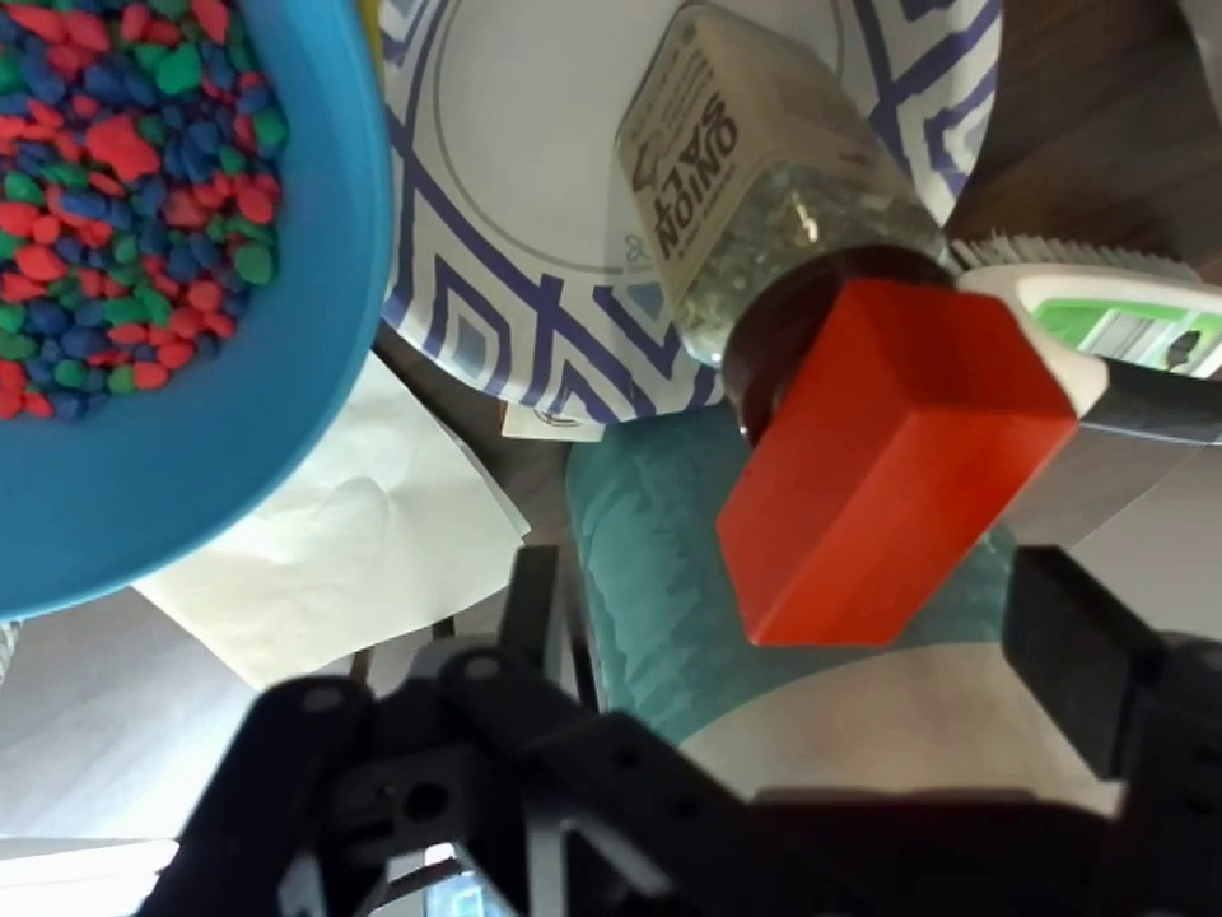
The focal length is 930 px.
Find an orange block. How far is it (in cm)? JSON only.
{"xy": [924, 418], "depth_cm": 12.6}
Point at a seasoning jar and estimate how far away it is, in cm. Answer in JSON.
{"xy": [783, 212], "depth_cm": 16.5}
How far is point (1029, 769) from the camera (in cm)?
19.5
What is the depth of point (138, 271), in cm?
18.0
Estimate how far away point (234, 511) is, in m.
0.178
